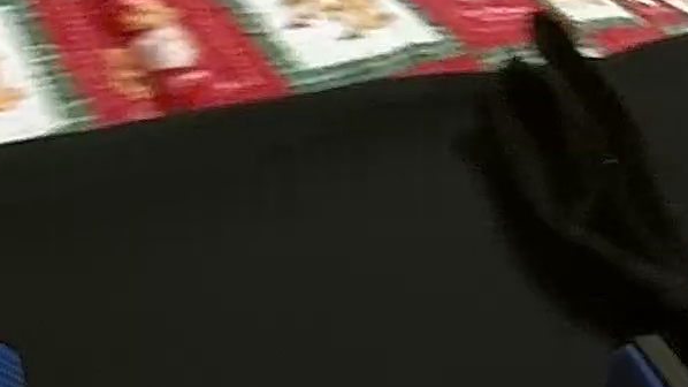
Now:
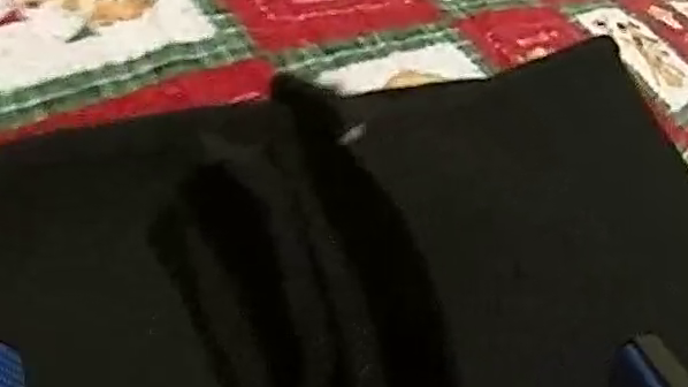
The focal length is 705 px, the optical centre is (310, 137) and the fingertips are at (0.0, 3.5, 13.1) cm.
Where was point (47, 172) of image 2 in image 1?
[381, 106]
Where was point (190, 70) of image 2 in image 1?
[434, 59]
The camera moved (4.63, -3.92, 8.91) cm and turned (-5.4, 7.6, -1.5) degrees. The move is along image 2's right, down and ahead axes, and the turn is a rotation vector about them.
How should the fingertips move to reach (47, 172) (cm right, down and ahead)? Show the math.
In image 1: (381, 106)
Lens distortion: small
With the camera's turn undone = (381, 106) rotated by (5.4, -7.6, 1.5) degrees = (289, 40)
Disparity in x = 289 - 47 = 242 px
Pixels from centre = 289 - 310 = -21 px
Depth = (focal length * move right - pixels from centre * move ahead) / disparity = (705 * 4.63 - (-21) * 8.91) / 242 = (3264.15 - (-187.11)) / 242 = 3451.26 / 242 = 14.3 cm
Right of the camera ≈ -5.6 cm
Down from the camera ≈ 0.7 cm
Offset = (right, down, depth) - fingertips = (-5.6, 0.7, 14.3) - (0.0, 3.5, 13.1) = (-5.6, -2.8, 1.2) cm
Between the fingers? no
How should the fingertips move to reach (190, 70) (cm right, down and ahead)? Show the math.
In image 1: (434, 59)
Lens distortion: small
With the camera's turn undone = (434, 59) rotated by (5.4, -7.6, 1.5) degrees = (343, -6)
Disparity in x = 343 - 190 = 153 px
Pixels from centre = 343 - 310 = 33 px
Depth = (focal length * move right - pixels from centre * move ahead) / disparity = (705 * 4.63 - 33 * 8.91) / 153 = (3264.15 - 294.03) / 153 = 2970.12 / 153 = 19.4 cm
Right of the camera = (x - centre x) * depth / focal length = (190 - 310) * 19.4 / 705 = -3.3 cm
Down from the camera = (y - centre y) * depth / focal length = (70 - 137) * 19.4 / 705 = -1.8 cm
Offset = (right, down, depth) - fingertips = (-3.3, -1.8, 19.4) - (0.0, 3.5, 13.1) = (-3.3, -5.3, 6.3) cm
Between the fingers? no
